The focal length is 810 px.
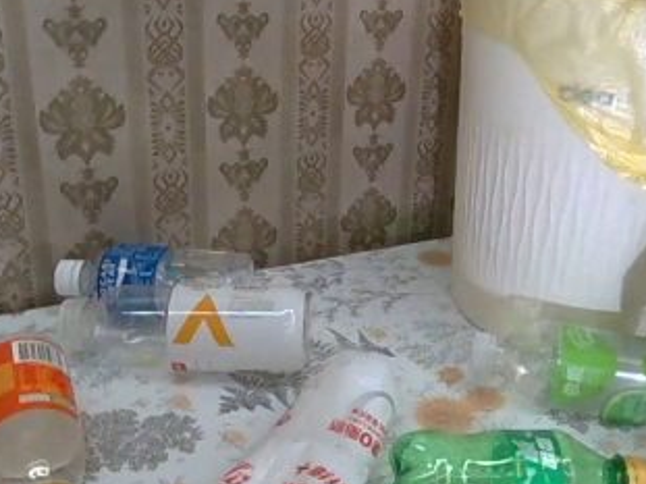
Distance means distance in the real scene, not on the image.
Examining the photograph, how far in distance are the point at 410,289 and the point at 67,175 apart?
12.71 inches

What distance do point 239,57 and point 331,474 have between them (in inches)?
15.75

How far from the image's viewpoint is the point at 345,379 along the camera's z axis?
54.8 cm

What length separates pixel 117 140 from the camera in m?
0.71

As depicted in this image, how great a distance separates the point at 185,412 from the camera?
592 mm

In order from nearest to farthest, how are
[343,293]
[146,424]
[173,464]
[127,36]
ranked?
[173,464], [146,424], [127,36], [343,293]

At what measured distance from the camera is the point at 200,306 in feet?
1.98

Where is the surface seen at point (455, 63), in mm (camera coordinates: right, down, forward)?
(139, -186, 836)

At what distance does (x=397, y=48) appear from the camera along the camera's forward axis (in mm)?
797

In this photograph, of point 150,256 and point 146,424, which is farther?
point 150,256

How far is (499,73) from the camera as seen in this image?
605 mm

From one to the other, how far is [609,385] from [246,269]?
312 mm

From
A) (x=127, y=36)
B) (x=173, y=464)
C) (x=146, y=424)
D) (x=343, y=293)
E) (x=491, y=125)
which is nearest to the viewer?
(x=173, y=464)

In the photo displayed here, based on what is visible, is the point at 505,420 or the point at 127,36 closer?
the point at 505,420

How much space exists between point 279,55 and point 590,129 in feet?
1.00

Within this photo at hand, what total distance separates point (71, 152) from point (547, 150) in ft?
1.28

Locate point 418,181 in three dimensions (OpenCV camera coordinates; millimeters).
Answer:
(105, -65, 875)

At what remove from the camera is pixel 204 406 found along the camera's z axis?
0.60 meters

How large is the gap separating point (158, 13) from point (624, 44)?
0.37m

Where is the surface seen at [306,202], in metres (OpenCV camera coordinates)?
(-0.015, -0.040, 0.819)

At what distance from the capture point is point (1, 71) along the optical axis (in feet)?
2.11

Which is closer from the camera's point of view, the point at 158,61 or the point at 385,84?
the point at 158,61

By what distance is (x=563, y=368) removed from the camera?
57.6 centimetres
